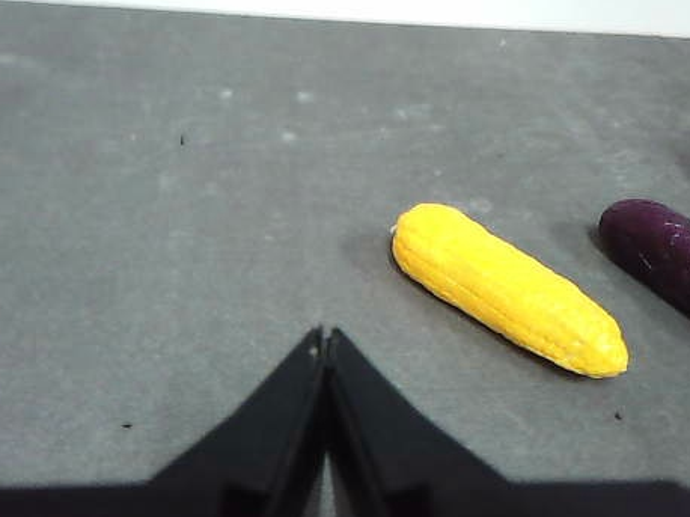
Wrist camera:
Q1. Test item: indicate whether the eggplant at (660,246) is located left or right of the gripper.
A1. right

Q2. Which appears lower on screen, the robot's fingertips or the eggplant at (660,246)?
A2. the robot's fingertips

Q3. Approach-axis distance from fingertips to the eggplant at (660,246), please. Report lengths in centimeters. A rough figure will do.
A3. about 24 cm

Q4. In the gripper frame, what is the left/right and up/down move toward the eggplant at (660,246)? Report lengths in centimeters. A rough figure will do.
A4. 19 cm right, then 8 cm down

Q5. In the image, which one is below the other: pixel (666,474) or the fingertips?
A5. pixel (666,474)

